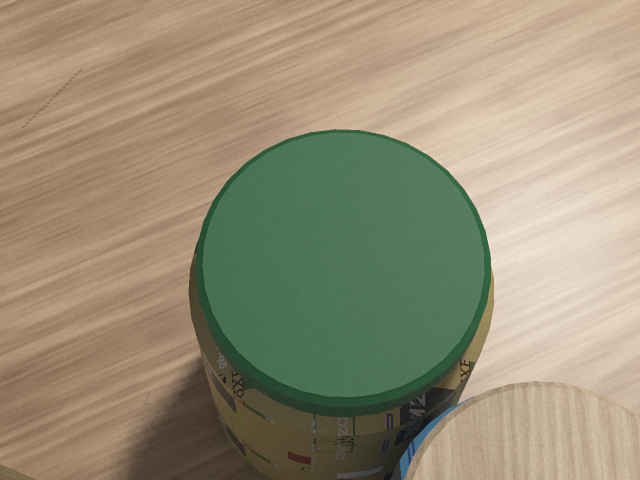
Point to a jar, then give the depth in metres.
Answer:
(338,303), 0.322 metres

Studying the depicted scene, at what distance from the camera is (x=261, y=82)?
476 mm

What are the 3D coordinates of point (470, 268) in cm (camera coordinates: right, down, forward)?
(3.9, 0.7, 32.6)

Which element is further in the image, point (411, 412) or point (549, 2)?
point (549, 2)

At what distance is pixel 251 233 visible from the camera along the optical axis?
32.9cm

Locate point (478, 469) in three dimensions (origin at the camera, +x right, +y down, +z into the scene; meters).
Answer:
(0.039, 0.057, 0.313)

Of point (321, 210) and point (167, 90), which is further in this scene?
point (167, 90)

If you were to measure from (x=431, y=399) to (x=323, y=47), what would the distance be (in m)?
0.191

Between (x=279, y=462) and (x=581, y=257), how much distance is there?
0.461ft

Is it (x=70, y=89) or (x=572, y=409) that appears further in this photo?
(x=70, y=89)

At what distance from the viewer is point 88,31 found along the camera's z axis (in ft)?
1.585

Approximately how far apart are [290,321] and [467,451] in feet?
0.180

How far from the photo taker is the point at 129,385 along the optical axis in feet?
1.421

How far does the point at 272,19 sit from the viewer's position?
1.594 feet

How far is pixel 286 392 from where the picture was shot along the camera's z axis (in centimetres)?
31.5

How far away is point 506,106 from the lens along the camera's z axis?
0.474 meters

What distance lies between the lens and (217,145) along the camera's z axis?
0.466m

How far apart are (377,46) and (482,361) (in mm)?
129
